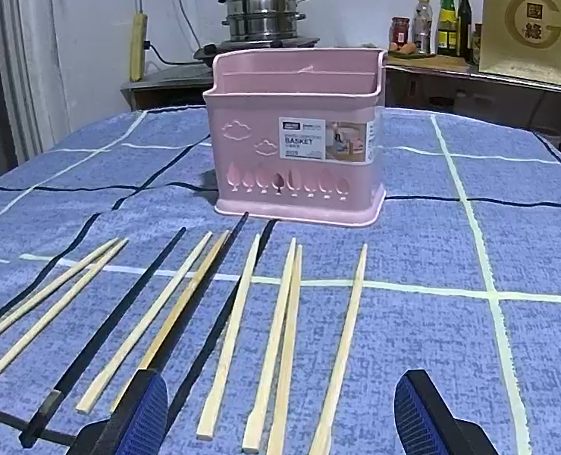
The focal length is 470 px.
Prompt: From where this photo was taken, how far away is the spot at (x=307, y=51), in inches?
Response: Around 16.8 in.

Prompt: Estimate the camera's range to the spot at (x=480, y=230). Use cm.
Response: Roughly 36.0 cm from the viewpoint.

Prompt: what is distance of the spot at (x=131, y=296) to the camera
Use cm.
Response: Somewhere near 30.8 cm.

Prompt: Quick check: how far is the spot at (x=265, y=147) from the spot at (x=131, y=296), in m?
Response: The distance is about 0.164 m.

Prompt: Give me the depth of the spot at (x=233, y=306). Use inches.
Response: It's 11.6 in away.

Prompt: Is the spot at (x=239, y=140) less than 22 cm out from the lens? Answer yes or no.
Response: no

